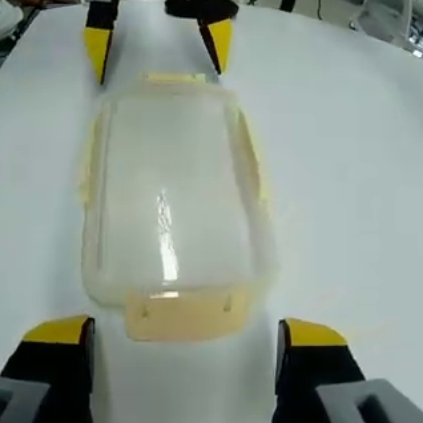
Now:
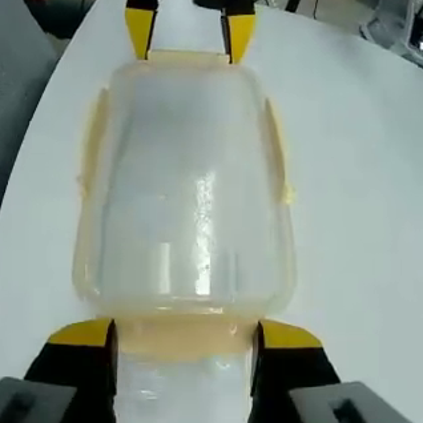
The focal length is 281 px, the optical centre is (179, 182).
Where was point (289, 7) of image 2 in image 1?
[284, 3]
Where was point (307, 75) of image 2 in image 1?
[355, 117]
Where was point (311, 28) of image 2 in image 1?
[330, 35]
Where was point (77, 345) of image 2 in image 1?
on the gripper
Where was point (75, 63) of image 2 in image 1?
out of view
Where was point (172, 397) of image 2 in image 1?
out of view
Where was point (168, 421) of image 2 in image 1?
out of view
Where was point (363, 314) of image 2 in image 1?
out of view
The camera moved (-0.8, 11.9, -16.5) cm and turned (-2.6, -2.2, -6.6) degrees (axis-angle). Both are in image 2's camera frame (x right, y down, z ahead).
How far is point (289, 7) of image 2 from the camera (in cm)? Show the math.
Match in image 1: (284, 3)
Lens distortion: too large to triangulate
Estimated depth ~ 74.3 cm
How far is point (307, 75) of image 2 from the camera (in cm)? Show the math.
Match in image 1: (355, 117)
Lens distortion: too large to triangulate
Estimated depth ~ 40.4 cm
